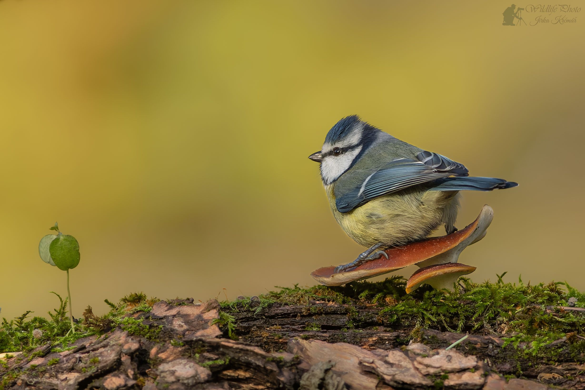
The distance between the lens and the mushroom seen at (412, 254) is 0.265 metres.
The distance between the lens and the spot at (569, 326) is 0.242 metres.
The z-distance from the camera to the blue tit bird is 0.275 metres.
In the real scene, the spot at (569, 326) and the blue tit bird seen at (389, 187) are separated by 0.101 metres, point to point.
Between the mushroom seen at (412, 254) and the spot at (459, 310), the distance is 0.033 metres.
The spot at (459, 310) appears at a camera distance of 0.255 metres.
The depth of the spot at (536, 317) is 0.246 metres.
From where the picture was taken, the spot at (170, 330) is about 0.228 metres away.
